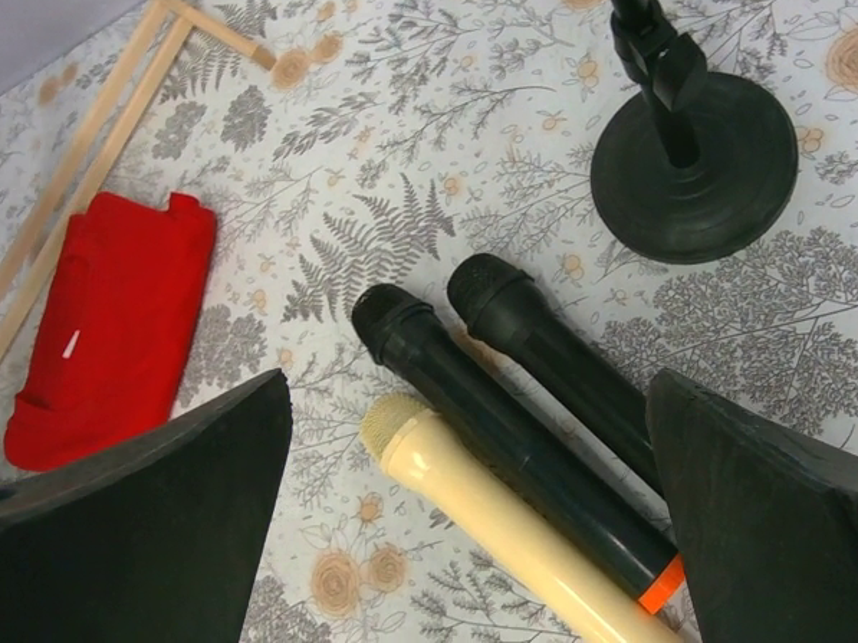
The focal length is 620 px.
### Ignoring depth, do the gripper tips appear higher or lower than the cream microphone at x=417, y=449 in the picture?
higher

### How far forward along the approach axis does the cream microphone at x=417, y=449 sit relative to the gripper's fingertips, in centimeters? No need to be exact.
around 8 cm

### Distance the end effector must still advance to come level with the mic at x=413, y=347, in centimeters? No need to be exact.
around 13 cm

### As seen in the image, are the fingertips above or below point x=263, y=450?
above

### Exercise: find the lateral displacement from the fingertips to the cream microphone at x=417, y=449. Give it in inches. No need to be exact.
left by 1 in

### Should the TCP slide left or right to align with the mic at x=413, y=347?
left

